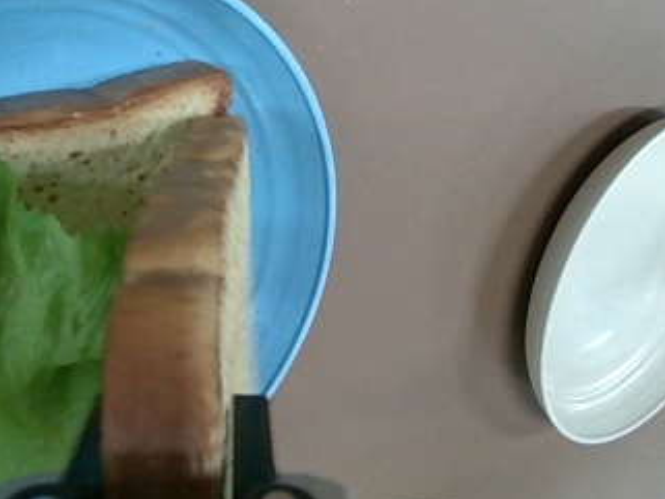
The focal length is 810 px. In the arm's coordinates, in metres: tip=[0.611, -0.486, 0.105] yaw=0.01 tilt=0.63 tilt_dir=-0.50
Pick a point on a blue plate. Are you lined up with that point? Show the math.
Blue plate: at (40, 15)
Going straight down, the gripper lands at: (53, 282)
Gap right in the image ≈ 0.016 m
Gap up in the image ≈ 0.067 m
Image right, in the arm's axes = (cos(yaw), sin(yaw)) = (cos(0.01), sin(0.01)) = (1.000, 0.010)
Image up, in the arm's axes = (-sin(yaw), cos(yaw)) = (-0.010, 1.000)
Move = gap right * image right + gap up * image up = 0.016 * (1.000, 0.010) + 0.067 * (-0.010, 1.000) = (0.015, 0.067) m
New position = tip + move = (0.611, -0.486) + (0.015, 0.067) = (0.626, -0.419) m
Distance to move = sqrt(0.015^2 + 0.067^2) = 0.069 m
Lined up (within 0.02 m)? 0.069 >= 0.02, so no
